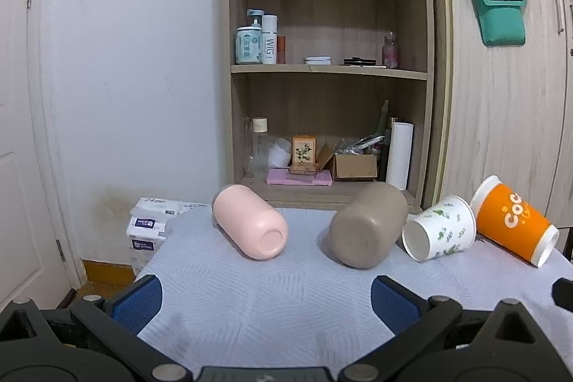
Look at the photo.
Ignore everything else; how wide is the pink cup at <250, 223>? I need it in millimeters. The estimated width of the pink cup at <250, 223> is 61 mm.
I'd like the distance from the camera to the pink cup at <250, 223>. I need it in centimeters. The estimated depth of the pink cup at <250, 223> from the camera is 35.2 cm.
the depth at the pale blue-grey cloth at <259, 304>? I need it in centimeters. The range from the camera to the pale blue-grey cloth at <259, 304> is 29.8 cm.
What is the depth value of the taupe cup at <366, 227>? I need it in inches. Looking through the camera, the taupe cup at <366, 227> is about 12.7 in away.
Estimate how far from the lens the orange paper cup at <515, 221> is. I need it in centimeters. Relative to the camera, the orange paper cup at <515, 221> sits at a depth of 33.6 cm.
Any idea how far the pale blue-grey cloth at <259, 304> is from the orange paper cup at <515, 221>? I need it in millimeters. The pale blue-grey cloth at <259, 304> and the orange paper cup at <515, 221> are 346 mm apart.
